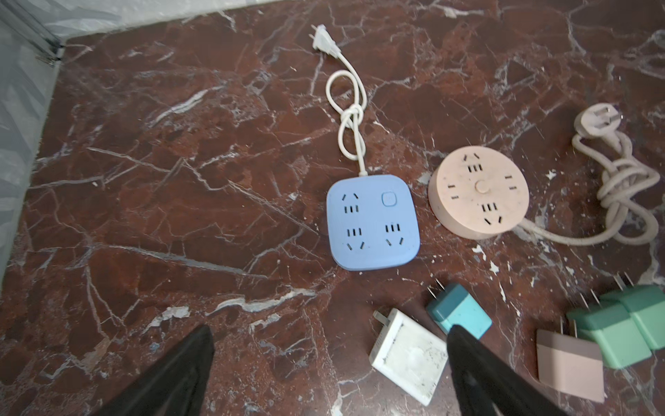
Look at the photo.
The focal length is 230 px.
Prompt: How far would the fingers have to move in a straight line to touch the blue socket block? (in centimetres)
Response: approx. 17.5 centimeters

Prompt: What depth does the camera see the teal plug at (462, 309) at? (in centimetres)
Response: approx. 23.1 centimeters

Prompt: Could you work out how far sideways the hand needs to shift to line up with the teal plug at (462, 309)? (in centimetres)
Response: right: 13.3 centimeters

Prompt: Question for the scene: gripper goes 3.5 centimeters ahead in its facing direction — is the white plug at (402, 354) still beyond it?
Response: yes

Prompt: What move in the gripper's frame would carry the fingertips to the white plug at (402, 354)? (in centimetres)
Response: right: 6.9 centimeters; down: 12.5 centimeters; forward: 7.5 centimeters

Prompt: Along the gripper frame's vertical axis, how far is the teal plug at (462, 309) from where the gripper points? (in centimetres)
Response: down: 10.0 centimeters

